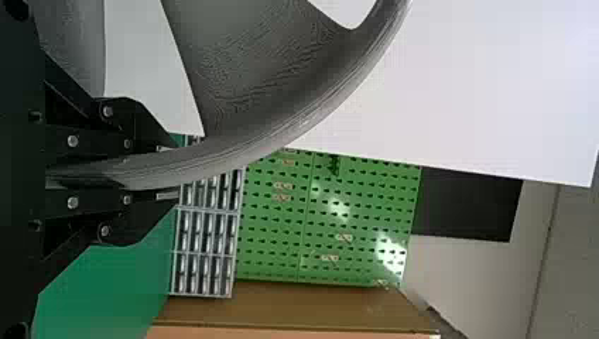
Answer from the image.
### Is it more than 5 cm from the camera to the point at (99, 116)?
Yes

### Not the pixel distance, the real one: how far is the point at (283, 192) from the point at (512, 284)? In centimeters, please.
133

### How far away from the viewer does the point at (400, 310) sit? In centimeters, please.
128

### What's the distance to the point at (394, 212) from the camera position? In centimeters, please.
135

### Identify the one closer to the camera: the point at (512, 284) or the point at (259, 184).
point at (259, 184)

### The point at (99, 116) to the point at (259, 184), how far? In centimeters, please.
116

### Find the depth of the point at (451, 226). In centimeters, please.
148

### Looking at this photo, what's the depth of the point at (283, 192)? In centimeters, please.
128

